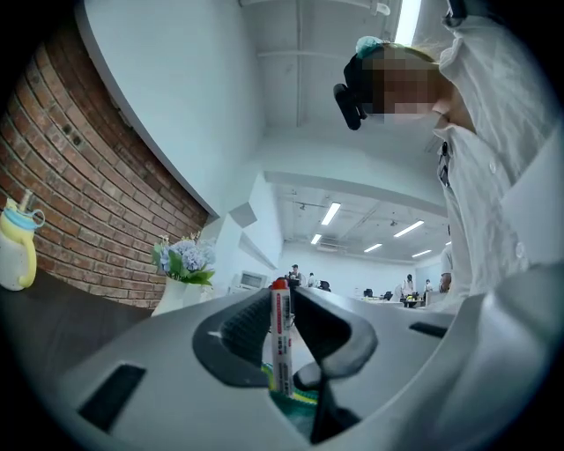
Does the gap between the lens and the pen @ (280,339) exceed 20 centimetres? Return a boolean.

False

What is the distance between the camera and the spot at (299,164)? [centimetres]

151.4 centimetres

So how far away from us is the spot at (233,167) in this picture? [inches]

47.9 inches

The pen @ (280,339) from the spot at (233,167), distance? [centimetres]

139.4 centimetres

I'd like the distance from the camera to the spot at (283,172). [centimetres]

147.9 centimetres

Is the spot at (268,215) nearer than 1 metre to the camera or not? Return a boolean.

False

